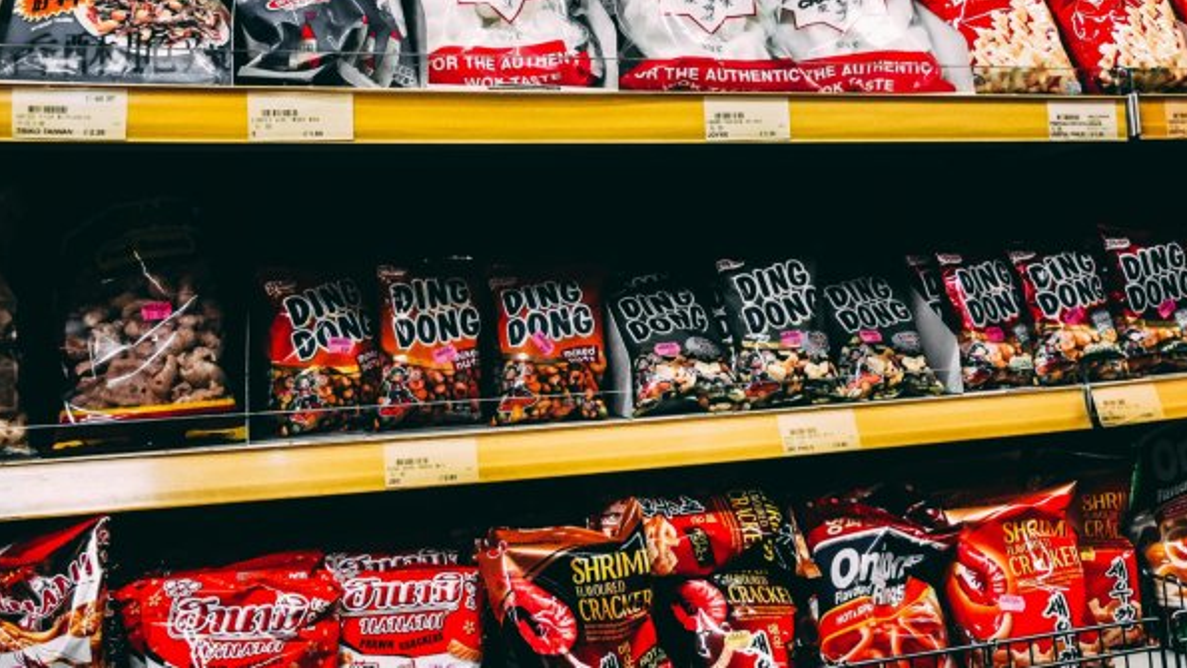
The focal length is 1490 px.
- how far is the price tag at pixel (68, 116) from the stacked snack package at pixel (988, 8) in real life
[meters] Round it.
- Straight line: 0.93 m.
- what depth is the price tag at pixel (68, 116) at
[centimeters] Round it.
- Approximately 119 cm.
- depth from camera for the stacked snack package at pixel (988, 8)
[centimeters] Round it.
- Its depth is about 158 cm.
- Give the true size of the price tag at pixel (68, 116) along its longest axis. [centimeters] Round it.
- I'd guess 9 cm.
